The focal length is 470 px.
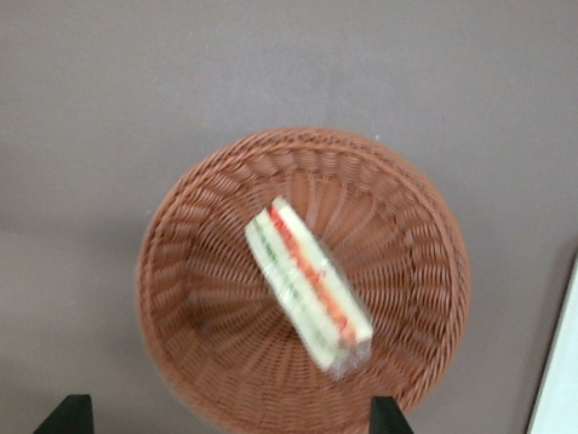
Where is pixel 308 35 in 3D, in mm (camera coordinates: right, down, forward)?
(17, -161, 434)

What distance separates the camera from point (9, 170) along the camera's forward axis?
443 mm

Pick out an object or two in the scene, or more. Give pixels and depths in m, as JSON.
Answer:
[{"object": "sandwich", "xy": [310, 289], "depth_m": 0.363}, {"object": "round reddish-brown wicker basket", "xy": [196, 361], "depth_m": 0.438}]

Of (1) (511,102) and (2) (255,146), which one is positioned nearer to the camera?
(2) (255,146)

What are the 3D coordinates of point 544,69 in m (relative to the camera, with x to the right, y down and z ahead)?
(0.230, -0.132, 0.442)

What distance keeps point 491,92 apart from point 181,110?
0.933 ft

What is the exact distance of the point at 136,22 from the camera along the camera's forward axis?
430 mm

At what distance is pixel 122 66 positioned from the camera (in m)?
0.434

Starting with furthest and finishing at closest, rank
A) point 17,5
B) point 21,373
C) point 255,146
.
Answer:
point 21,373 → point 17,5 → point 255,146

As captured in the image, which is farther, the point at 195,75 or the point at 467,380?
the point at 467,380

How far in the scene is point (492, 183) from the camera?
1.488 feet

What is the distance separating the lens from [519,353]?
1.558ft

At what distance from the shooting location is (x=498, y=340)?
47.3cm

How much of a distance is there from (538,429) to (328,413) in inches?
8.94

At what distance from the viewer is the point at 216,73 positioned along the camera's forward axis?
0.436m

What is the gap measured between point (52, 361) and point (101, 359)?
0.051 m

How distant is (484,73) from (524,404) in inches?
13.10

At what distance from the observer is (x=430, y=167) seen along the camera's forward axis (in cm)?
45.1
